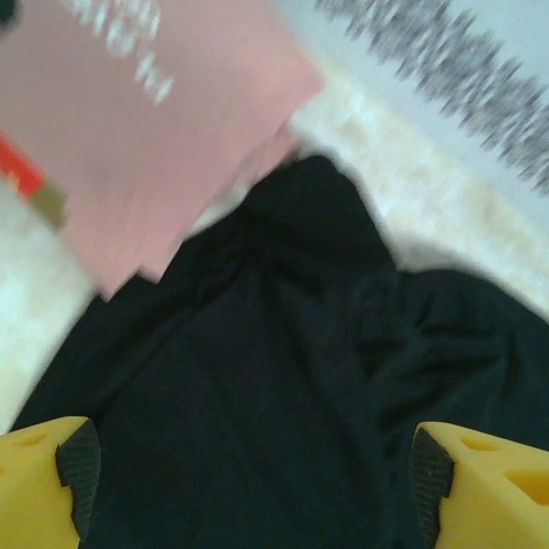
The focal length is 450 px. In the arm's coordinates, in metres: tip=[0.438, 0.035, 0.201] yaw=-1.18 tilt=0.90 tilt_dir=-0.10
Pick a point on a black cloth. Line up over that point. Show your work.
Black cloth: at (256, 388)
Where the gripper would land: (83, 427)
Gap right in the picture ≈ 0.100 m
Gap up in the picture ≈ 0.024 m
Picture right, in the arm's axes = (cos(yaw), sin(yaw)) = (cos(-1.18), sin(-1.18)) = (0.381, -0.925)
Picture up, in the arm's axes = (-sin(yaw), cos(yaw)) = (0.925, 0.381)
Move = gap right × picture right + gap up × picture up = 0.100 × (0.381, -0.925) + 0.024 × (0.925, 0.381) = (0.060, -0.083) m
Target = tip + move = (0.438, 0.035) + (0.060, -0.083) = (0.498, -0.048) m
Distance to move = √(0.060² + (-0.083)²) = 0.102 m
Lined up already (within 0.02 m)? 0.102 ≥ 0.02, so no
